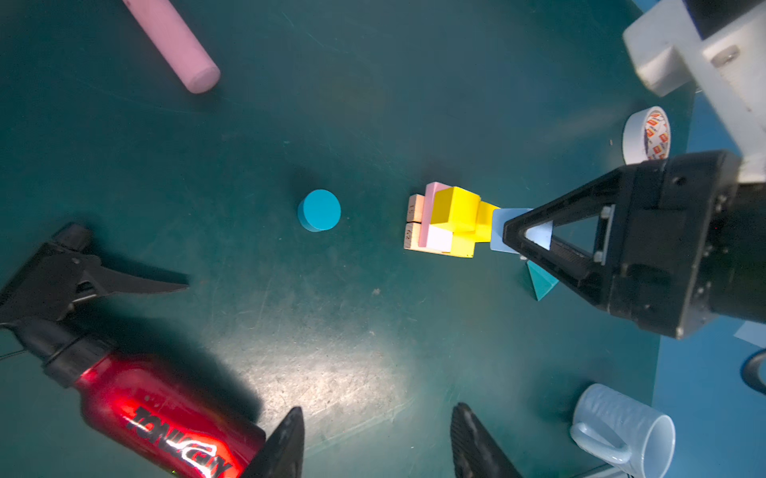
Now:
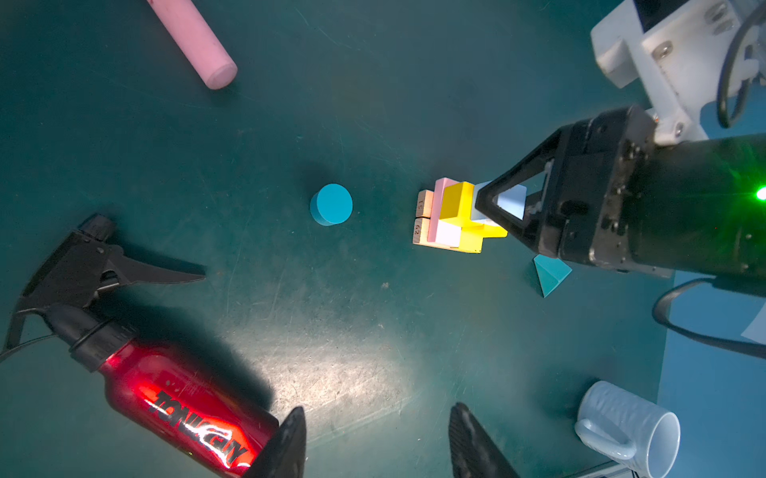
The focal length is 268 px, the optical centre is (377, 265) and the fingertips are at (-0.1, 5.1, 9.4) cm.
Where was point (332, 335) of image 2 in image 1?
[322, 343]
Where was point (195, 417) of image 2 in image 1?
[176, 433]
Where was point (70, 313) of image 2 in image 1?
[43, 327]
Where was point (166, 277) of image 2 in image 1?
[146, 287]
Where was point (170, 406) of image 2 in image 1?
[150, 422]
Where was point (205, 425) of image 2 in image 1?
[187, 441]
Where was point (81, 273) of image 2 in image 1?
[55, 285]
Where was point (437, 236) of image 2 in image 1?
[428, 241]
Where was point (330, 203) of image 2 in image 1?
[318, 209]
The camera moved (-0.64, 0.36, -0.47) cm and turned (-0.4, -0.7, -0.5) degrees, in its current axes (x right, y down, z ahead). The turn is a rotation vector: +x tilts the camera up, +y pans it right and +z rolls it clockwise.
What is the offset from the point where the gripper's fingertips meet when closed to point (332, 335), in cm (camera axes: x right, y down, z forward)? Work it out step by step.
Match in image 1: (322, 343)
Lens distortion: small
Without the rotation = (322, 343) rotated by (0.4, 0.7, 0.5) degrees = (325, 340)
Disparity in x = 325 − 332 = -7 px, too small to triangulate
Depth by eye ≈ 25.6 cm
Right of the camera ≈ -4.2 cm
Down from the camera ≈ 6.2 cm
From the fingertips = (right, down, depth) − fingertips = (-4.2, 6.2, 25.6) − (-0.1, 5.1, 9.4) = (-4.1, 1.1, 16.2) cm
Is that point where the fingertips would close? no
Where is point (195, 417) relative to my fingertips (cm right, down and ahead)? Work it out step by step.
Match in image 1: (176, 433)
Lens distortion: small
Without the rotation = (176, 433) rotated by (0.4, 0.7, 0.5) degrees = (180, 427)
Disparity in x = 180 − 195 = -15 px
Pixels from centre = 180 − 377 = -197 px
Depth = (focal length × move right − pixels from centre × move ahead) ÷ disparity = (268 × (-0.64) − (-197) × (-0.47)) ÷ (-15) = (-171.52 − 92.59) ÷ (-15) = -264.11 ÷ (-15) = 17.6 cm
Right of the camera ≈ -11.9 cm
Down from the camera ≈ 9.2 cm
From the fingertips = (right, down, depth) − fingertips = (-11.9, 9.2, 17.6) − (-0.1, 5.1, 9.4) = (-11.8, 4.1, 8.2) cm
Is that point where the fingertips would close? no
